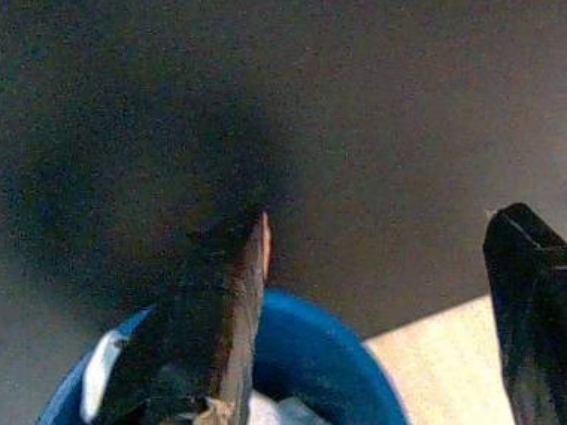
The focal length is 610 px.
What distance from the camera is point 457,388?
689 mm

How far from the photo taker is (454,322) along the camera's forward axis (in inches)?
28.64

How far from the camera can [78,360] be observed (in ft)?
1.714

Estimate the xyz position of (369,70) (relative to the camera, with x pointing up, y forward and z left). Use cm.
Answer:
(8.6, 35.8, -5.2)

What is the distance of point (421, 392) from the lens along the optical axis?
689 mm

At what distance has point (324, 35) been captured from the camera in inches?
12.72

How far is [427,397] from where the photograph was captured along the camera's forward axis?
2.249 ft

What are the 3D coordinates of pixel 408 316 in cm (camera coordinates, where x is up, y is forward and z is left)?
(-12.0, 70.9, -14.5)

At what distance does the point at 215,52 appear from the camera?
0.309 m

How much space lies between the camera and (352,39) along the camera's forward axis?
13.10 inches

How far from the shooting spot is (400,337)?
72.2cm
